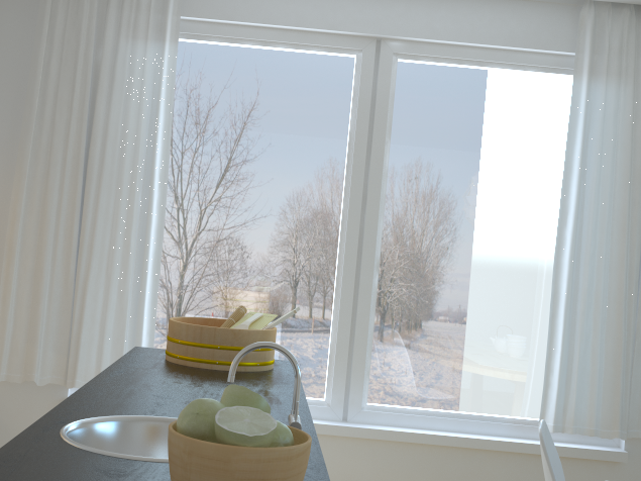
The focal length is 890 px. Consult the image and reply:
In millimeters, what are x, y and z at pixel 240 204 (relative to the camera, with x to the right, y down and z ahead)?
(-401, -180, 4462)

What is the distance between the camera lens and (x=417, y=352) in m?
4.51

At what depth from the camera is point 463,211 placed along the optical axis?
4.54 m

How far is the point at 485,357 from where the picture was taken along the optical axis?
4.54 m

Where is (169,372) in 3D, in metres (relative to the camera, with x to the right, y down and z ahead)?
(-0.47, 0.41, 2.74)

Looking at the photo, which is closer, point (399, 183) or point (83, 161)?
point (83, 161)

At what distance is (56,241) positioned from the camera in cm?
423

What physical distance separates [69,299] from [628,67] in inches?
115

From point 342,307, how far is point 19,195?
1667mm

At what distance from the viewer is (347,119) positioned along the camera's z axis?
177 inches

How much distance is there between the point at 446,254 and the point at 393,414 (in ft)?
2.76

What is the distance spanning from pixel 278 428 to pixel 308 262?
10.6 ft

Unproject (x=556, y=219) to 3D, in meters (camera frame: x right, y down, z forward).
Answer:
(1.18, -0.10, 4.56)

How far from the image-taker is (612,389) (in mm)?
4349

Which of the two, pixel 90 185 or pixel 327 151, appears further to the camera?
pixel 327 151

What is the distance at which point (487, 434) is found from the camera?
4.50 meters

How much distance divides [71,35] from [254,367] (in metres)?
2.17

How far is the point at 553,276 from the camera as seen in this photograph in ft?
14.6

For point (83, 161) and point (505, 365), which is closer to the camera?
point (83, 161)

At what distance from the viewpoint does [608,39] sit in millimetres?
4422

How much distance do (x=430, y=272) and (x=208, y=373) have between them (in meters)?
1.95
